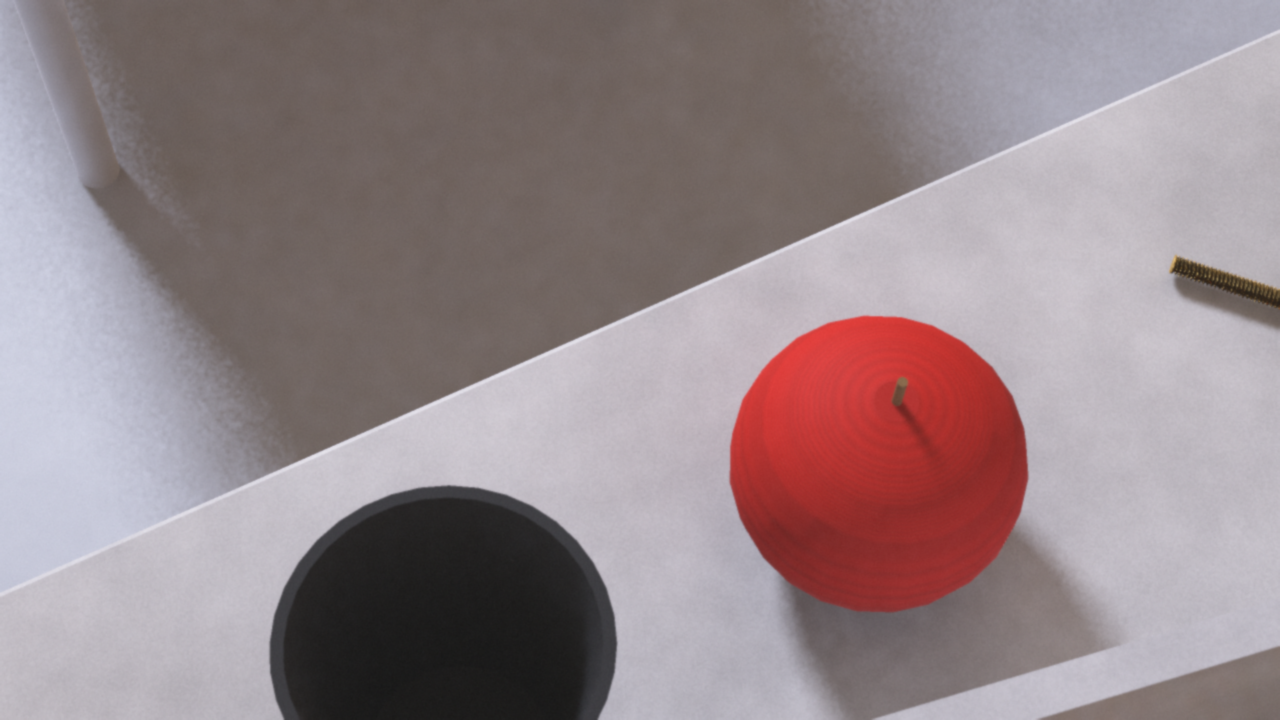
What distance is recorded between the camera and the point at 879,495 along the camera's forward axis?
504 millimetres

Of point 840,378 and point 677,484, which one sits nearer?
point 840,378

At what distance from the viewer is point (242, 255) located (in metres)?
1.410

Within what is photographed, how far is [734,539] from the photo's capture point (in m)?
0.566

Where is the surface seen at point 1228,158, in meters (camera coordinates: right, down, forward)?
(0.174, -0.059, 0.629)

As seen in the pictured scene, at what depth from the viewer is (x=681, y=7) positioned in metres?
1.517

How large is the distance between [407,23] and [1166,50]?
1.766ft

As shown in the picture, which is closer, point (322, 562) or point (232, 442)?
point (322, 562)

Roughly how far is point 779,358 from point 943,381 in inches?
1.69

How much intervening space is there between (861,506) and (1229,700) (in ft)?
0.315

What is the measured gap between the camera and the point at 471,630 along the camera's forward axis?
527 mm

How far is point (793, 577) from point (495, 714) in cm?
8.3

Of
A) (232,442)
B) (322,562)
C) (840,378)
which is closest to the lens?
(322,562)

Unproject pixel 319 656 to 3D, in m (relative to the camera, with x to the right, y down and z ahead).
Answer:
(-0.073, 0.068, 0.488)

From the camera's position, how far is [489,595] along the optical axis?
512 mm

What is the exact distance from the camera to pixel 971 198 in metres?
0.619

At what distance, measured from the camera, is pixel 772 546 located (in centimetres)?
52.4

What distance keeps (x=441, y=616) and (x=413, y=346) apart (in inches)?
34.23

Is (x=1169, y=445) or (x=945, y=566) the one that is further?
(x=1169, y=445)

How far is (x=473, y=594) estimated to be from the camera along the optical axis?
0.513 metres

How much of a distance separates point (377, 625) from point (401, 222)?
933mm

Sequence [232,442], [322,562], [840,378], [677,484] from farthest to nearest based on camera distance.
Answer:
1. [232,442]
2. [677,484]
3. [840,378]
4. [322,562]

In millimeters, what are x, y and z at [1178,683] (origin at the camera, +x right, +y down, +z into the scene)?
(109, 65, 430)
